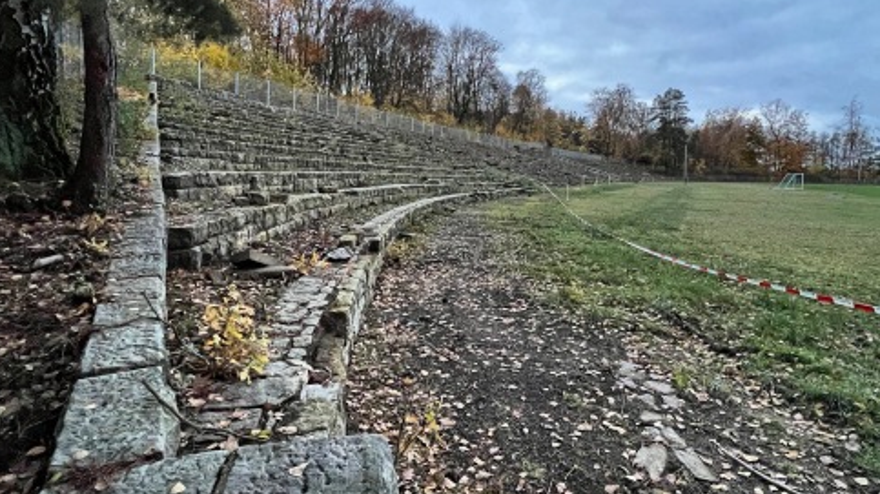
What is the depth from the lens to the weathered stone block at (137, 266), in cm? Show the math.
Edges: (109, 267), (166, 265)
Physical size across the line of sight ≈ 38.5 cm
Apparent size = √((166 - 109)² + (267 - 265)²) = 57 px
Focal length ≈ 540 px
Depth = focal length · physical size / apparent size = 540 · 38.5 / 57 = 364.7 cm
